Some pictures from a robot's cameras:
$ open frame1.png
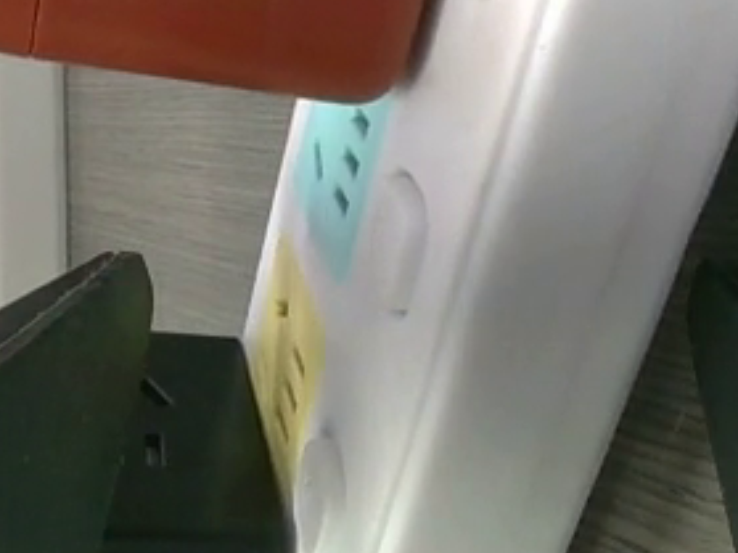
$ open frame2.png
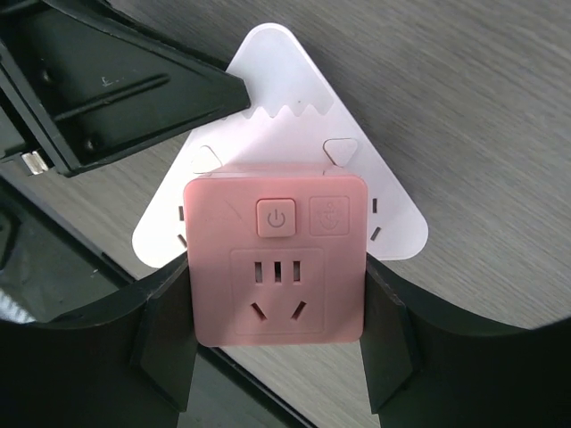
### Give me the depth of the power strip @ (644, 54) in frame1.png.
Around 10.2 centimetres.

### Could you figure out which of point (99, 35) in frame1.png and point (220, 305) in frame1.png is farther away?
Point (220, 305) in frame1.png.

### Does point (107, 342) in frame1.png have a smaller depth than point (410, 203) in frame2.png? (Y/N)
Y.

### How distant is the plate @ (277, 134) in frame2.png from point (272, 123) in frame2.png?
Around 0.5 centimetres.

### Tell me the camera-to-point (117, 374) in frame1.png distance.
Around 14.1 centimetres.

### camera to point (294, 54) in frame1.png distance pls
Around 11.8 centimetres.

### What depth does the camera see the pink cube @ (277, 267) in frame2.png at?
Around 11.5 centimetres.

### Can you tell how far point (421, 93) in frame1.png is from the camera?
Around 12.5 centimetres.

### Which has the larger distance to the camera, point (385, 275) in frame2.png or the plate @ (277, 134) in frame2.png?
The plate @ (277, 134) in frame2.png.

